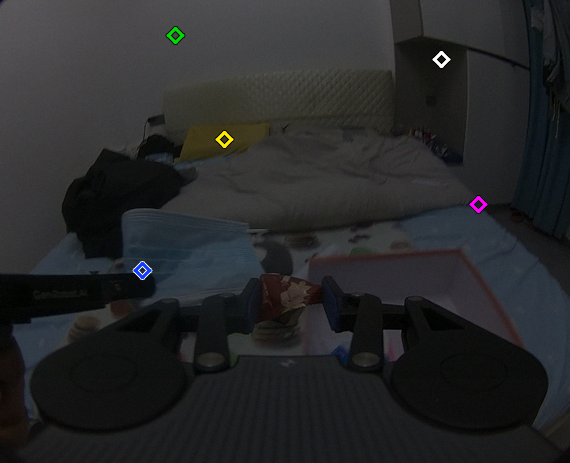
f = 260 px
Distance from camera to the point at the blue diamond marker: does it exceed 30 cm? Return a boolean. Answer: false
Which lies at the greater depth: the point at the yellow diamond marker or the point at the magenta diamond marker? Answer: the point at the yellow diamond marker
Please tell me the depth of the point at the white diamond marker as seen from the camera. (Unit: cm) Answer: approximately 154.0 cm
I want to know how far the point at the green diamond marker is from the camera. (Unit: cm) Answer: approximately 162.7 cm
